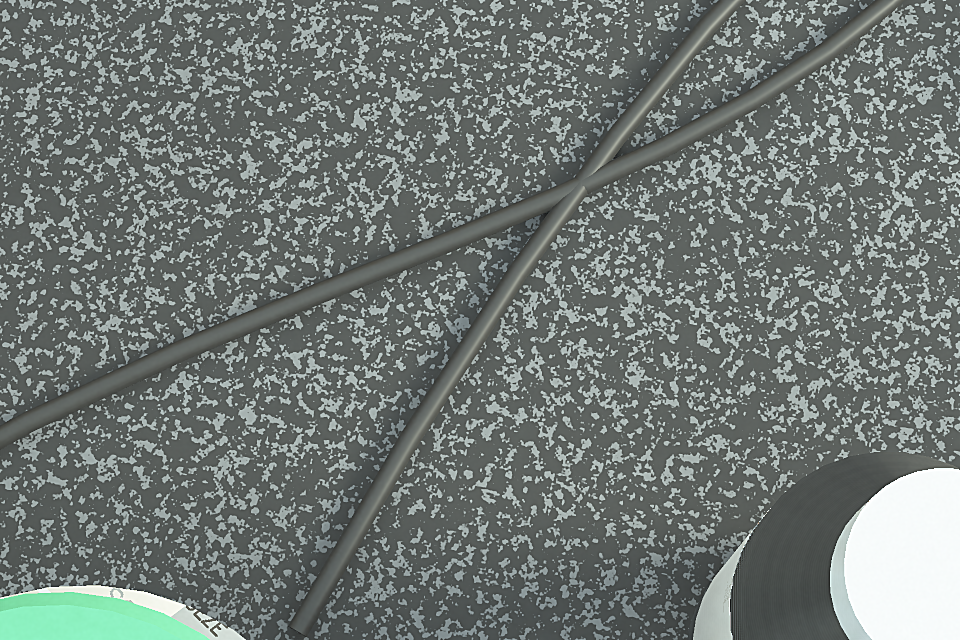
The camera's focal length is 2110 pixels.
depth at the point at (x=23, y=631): 28.6 cm
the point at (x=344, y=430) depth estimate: 44.3 cm
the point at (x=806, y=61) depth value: 45.8 cm
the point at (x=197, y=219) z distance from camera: 45.4 cm
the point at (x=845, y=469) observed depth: 34.2 cm
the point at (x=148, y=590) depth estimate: 43.5 cm
